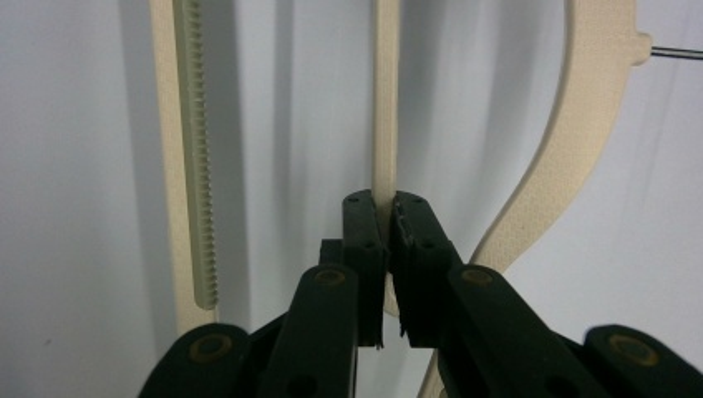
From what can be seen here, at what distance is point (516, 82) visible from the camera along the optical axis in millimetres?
159

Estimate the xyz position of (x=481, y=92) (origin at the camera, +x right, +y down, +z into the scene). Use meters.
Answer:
(0.056, -0.046, 0.154)

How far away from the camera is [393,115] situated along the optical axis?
0.087 metres

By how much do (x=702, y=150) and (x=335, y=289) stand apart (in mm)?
246

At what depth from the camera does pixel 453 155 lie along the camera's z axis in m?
0.156

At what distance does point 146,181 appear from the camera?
0.123 metres

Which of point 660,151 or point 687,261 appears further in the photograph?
point 687,261

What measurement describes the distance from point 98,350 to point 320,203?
0.315 ft

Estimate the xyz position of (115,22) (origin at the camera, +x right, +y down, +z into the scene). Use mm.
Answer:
(-74, -56, 113)

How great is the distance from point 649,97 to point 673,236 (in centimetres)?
8.5

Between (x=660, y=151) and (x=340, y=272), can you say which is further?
(x=660, y=151)

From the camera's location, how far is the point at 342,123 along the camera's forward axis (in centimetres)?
14.0

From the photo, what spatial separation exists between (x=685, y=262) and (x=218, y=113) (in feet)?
0.889

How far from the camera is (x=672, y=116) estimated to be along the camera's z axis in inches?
7.47

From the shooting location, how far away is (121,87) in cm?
11.6

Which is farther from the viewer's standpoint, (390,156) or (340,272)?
(390,156)

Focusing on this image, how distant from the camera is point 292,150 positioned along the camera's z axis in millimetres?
136
